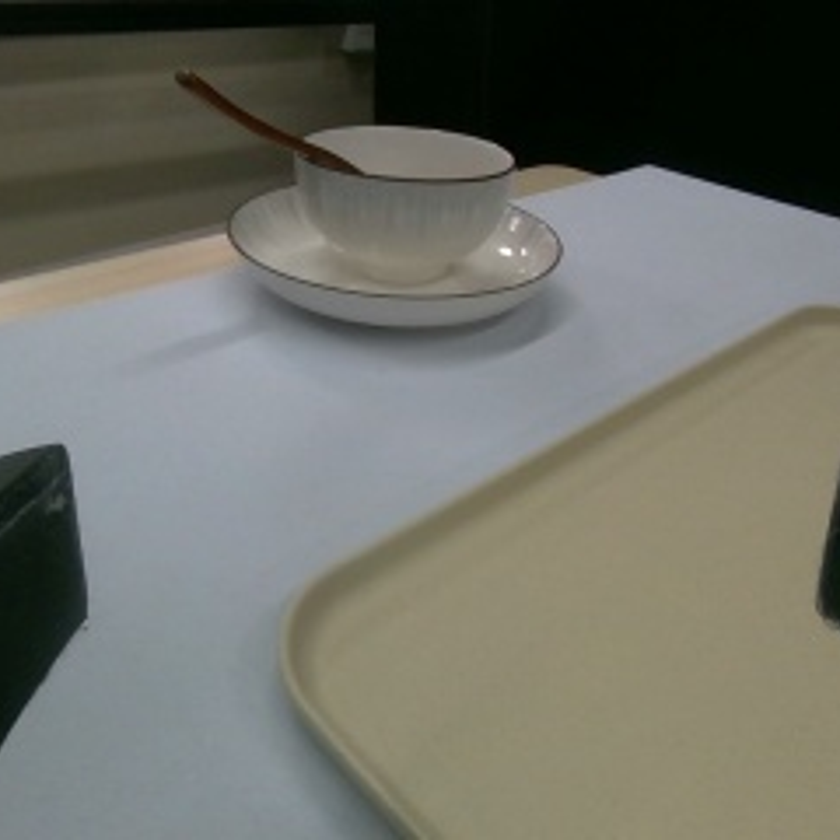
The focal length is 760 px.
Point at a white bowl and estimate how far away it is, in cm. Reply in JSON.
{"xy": [407, 215], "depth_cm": 35.7}
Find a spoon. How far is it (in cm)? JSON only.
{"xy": [187, 78], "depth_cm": 30.8}
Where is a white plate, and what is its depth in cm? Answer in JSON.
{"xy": [442, 302], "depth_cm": 34.5}
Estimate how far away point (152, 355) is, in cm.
34.7
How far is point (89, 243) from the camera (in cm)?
158.6
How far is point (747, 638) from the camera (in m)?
0.219
